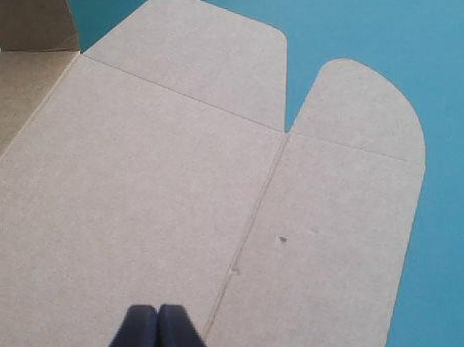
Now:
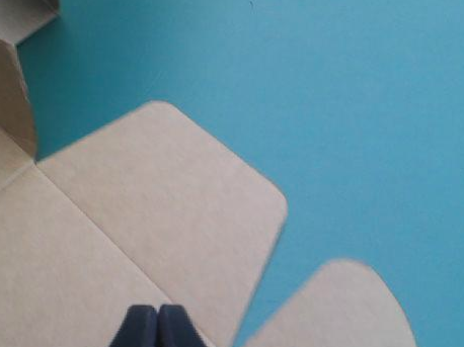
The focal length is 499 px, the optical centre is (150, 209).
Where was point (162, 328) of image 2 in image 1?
on the gripper
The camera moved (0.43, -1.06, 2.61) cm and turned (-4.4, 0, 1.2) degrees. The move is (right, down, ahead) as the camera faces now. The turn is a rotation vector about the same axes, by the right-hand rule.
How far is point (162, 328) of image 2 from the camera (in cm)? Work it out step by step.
In image 1: it moves with the camera, so can't triangulate
Estimated depth ≈ 10.4 cm
